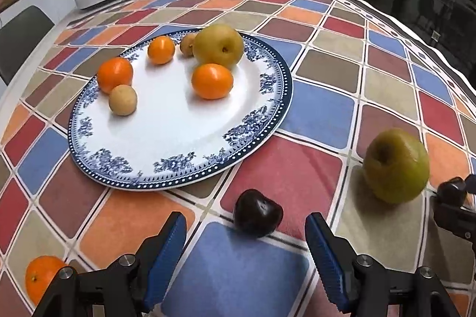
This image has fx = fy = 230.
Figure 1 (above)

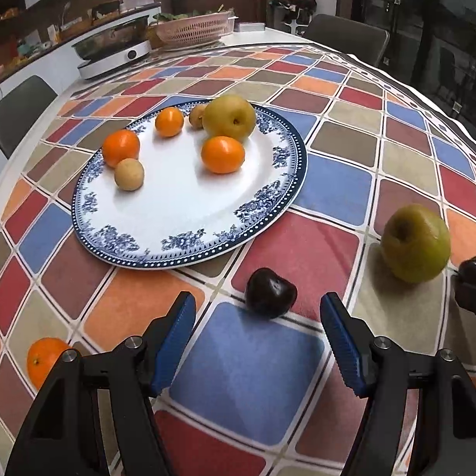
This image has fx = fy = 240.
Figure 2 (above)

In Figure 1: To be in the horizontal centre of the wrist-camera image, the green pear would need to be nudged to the left.
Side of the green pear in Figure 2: right.
